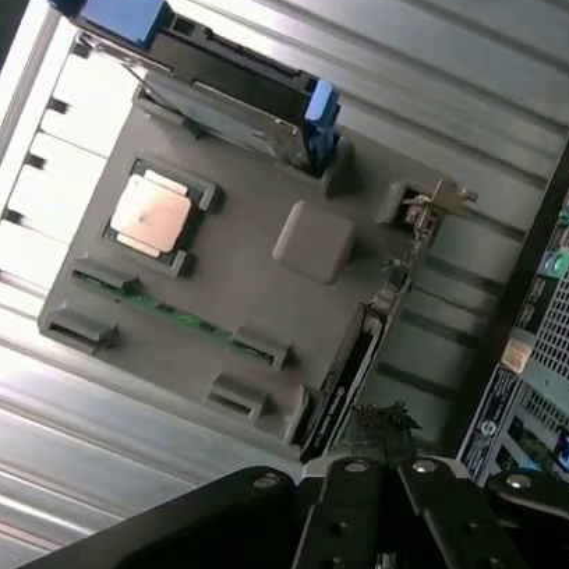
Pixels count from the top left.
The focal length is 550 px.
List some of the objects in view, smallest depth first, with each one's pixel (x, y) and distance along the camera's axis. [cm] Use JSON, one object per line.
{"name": "green ram stick", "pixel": [129, 294], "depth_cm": 34.3}
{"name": "gray component tray", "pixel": [237, 332], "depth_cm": 34.9}

